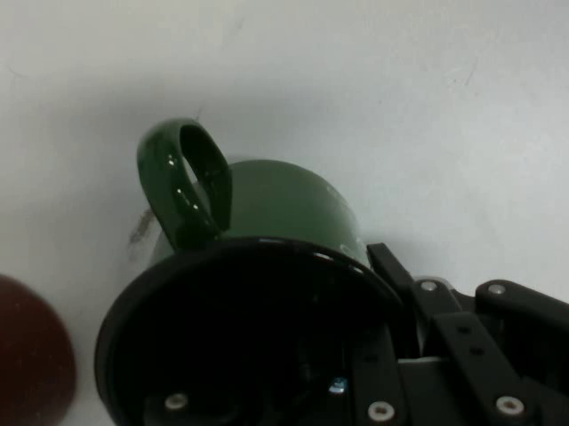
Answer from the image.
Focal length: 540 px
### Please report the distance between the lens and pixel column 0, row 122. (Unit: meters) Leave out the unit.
0.239

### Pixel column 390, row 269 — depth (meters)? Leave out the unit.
0.169

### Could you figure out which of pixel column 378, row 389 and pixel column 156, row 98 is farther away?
pixel column 156, row 98

